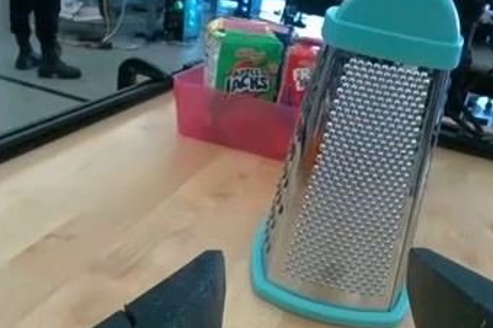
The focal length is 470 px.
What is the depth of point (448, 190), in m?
0.55
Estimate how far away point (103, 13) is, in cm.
410.4
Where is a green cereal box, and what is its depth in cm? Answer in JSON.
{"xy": [247, 63], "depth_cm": 54.2}
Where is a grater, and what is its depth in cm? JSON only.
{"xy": [361, 166], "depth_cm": 28.7}
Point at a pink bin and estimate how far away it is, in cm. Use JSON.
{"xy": [230, 124], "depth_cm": 54.8}
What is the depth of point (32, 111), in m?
2.71
